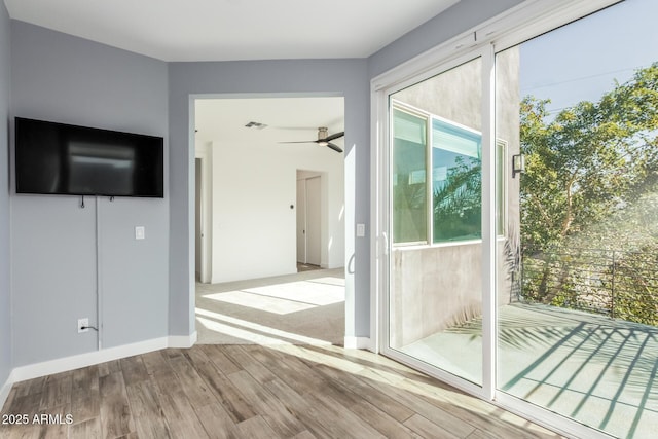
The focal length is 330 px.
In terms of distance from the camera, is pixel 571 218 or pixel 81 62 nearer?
pixel 571 218

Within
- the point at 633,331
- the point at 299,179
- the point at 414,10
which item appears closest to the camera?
the point at 633,331

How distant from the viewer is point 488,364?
6.86 ft

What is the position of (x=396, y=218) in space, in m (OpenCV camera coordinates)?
(0.59, -0.01, 2.84)

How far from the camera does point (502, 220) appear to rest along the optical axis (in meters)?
2.09

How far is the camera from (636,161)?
1.57 m

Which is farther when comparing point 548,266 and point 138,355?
point 138,355

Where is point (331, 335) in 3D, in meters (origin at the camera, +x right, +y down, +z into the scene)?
(0.03, 1.17, 3.28)

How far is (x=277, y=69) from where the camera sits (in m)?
2.99

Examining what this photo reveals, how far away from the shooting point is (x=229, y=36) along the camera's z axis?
2.59 metres

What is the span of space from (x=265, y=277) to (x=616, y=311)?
5588 mm

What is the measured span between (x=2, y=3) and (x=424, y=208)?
3.23 m

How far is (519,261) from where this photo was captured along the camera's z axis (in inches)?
79.9

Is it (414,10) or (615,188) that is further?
(414,10)

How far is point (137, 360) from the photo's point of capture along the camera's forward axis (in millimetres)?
2695

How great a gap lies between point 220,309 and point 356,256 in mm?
2191

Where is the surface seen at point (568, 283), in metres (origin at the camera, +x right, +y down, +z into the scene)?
(1.33, 0.36, 1.82)

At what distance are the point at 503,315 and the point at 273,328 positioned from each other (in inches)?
89.2

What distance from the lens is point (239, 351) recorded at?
289 cm

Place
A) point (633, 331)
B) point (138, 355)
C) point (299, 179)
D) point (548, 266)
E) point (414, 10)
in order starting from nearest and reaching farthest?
point (633, 331) < point (548, 266) < point (414, 10) < point (138, 355) < point (299, 179)

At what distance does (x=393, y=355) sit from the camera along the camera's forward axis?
2.75m

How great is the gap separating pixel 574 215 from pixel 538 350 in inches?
32.1

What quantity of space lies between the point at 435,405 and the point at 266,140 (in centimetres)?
485
